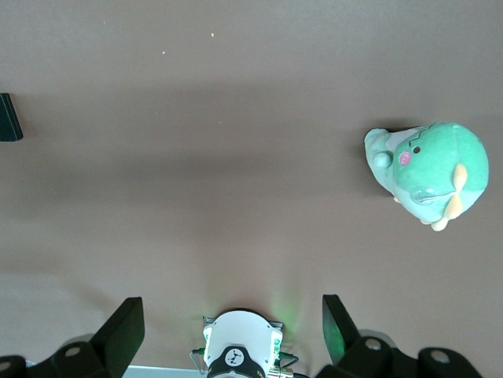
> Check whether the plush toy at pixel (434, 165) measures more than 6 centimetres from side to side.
yep
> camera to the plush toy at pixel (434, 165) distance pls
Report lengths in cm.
34.3
